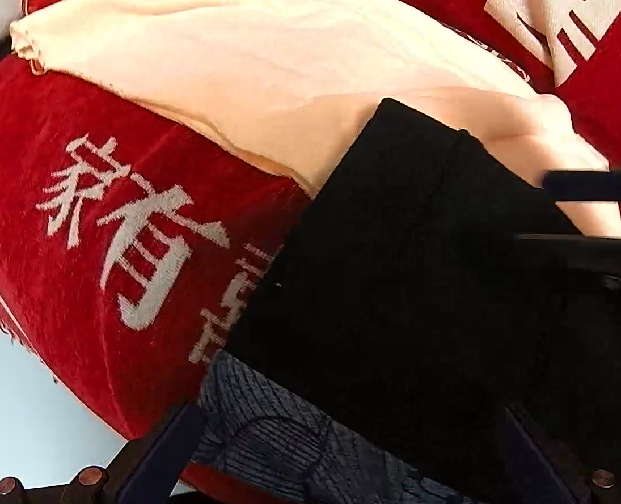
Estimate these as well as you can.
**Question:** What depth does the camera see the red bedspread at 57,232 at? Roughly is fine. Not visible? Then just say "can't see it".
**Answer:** 15 centimeters

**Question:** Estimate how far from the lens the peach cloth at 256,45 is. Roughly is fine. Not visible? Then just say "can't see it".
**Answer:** 21 centimeters

